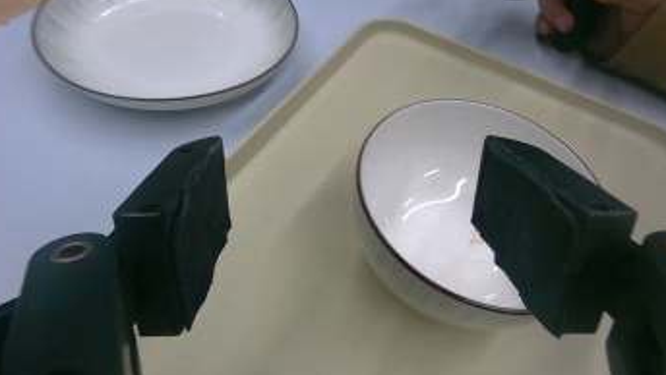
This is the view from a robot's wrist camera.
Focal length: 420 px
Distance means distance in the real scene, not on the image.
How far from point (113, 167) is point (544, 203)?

It comes to 245 millimeters.

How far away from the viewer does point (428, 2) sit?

I'd say 408 millimeters.

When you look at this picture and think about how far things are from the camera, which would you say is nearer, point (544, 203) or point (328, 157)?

Point (544, 203) sits closer.

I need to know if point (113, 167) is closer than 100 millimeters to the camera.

Nope

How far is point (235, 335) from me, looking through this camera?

It's about 200 millimeters away.

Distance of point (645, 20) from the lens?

Somewhere near 321 millimeters.

